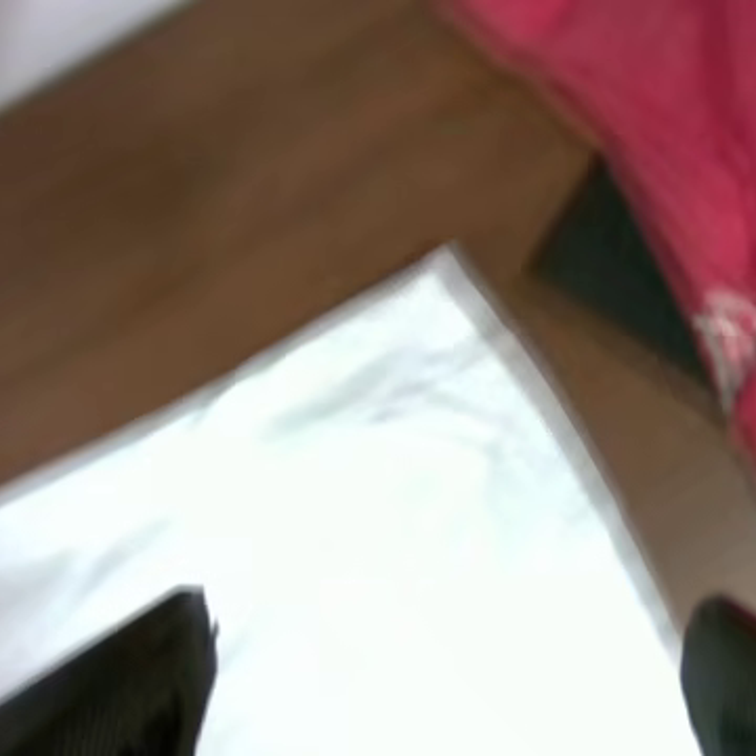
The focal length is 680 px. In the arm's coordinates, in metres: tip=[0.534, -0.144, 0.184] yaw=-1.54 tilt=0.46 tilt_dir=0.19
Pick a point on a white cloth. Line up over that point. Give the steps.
White cloth: at (366, 490)
Going straight down, the gripper lands at: (486, 471)
Offset right in the image ≈ -0.050 m
Offset up in the image ≈ -0.008 m
Image right, in the arm's axes = (cos(yaw), sin(yaw)) = (cos(-1.54), sin(-1.54)) = (0.031, -1.000)
Image up, in the arm's axes = (-sin(yaw), cos(yaw)) = (1.000, 0.031)
Move = offset right × image right + offset up × image up = -0.050 × (0.031, -1.000) + (-0.008) × (1.000, 0.031) = (-0.010, 0.050) m
New position = tip + move = (0.534, -0.144) + (-0.010, 0.050) = (0.524, -0.094) m
Distance to move = √((-0.010)² + 0.050²) = 0.051 m
Lined up before moving (within 0.02 m)? 0.051 ≥ 0.02, so no
